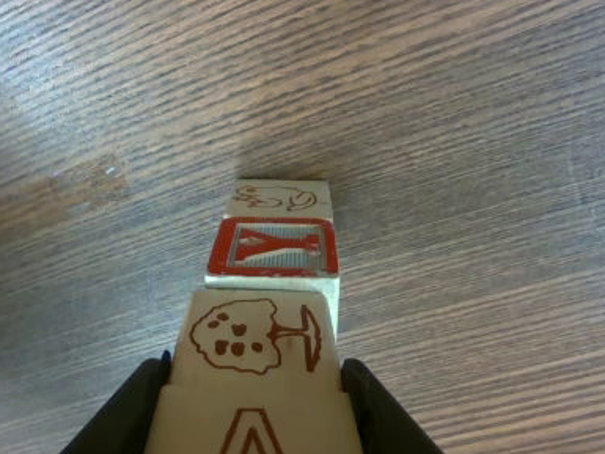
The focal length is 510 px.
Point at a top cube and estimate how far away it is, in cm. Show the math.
Position in the image: (264, 198)
Edges: (232, 198), (329, 201)
Apparent size = √((329 - 232)² + (201 - 198)²) = 97 px
Actual size ≈ 2.9 cm
Distance from the camera = focal length · actual size / apparent size = 510 · 2.9 / 97 = 15.2 cm
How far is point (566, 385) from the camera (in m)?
0.188
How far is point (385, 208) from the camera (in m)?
0.167
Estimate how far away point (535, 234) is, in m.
0.166
